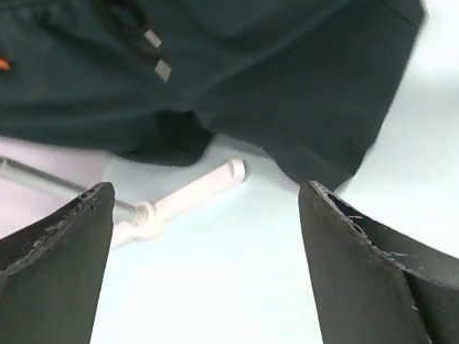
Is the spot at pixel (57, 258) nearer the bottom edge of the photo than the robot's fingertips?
Yes.
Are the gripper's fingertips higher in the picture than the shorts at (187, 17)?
No.
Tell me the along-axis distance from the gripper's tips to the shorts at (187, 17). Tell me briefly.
That'd be 8 in.
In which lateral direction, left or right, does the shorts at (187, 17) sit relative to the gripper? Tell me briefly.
Left.
